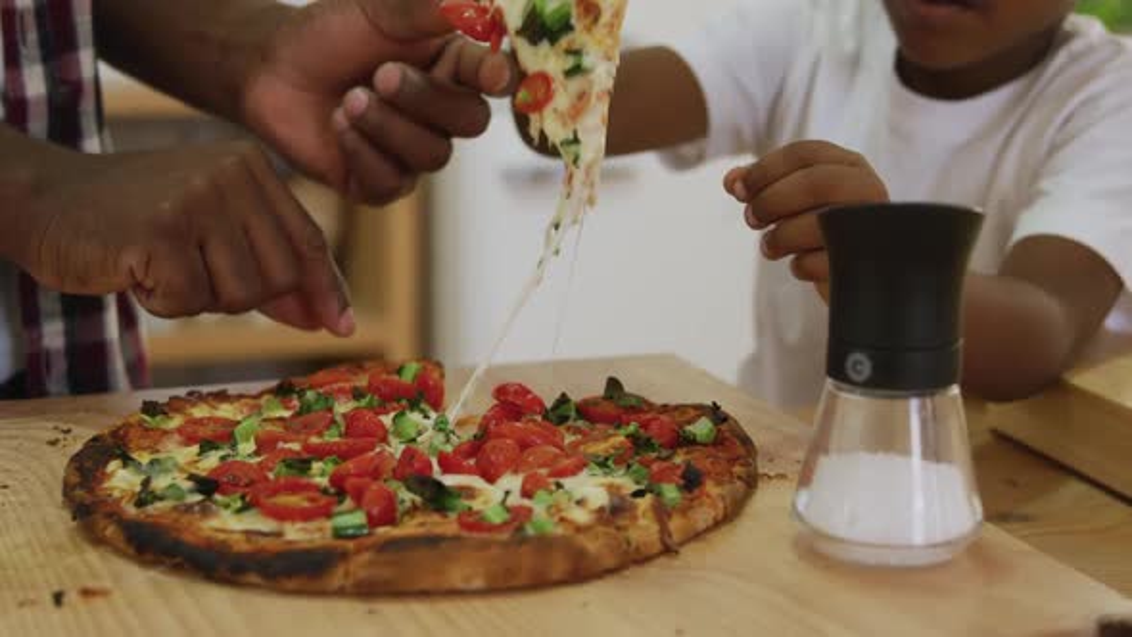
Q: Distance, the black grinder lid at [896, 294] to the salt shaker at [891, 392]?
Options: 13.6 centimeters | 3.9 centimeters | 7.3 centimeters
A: 3.9 centimeters
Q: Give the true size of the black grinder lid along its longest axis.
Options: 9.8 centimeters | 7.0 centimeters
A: 7.0 centimeters
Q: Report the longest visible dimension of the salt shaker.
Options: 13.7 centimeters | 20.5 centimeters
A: 13.7 centimeters
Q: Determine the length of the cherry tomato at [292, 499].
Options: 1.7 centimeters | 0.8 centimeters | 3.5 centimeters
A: 3.5 centimeters
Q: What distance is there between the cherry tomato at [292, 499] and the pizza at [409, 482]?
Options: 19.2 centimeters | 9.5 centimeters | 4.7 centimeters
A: 4.7 centimeters
